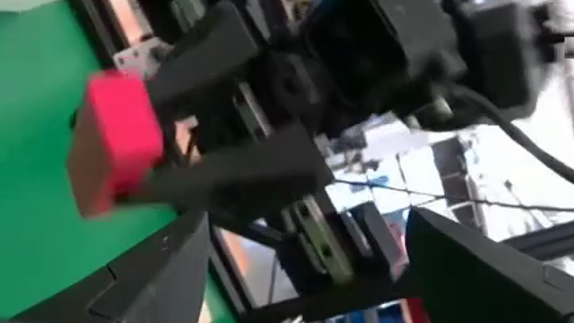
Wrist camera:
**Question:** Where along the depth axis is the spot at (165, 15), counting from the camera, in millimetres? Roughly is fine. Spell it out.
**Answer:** Two hundred twenty-six millimetres

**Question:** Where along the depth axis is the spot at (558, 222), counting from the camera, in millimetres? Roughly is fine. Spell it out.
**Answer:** Six hundred twenty millimetres

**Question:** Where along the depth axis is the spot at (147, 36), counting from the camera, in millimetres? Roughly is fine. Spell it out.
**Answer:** Six hundred sixty-seven millimetres

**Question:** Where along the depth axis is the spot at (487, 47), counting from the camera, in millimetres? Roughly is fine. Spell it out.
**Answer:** Two hundred fifteen millimetres

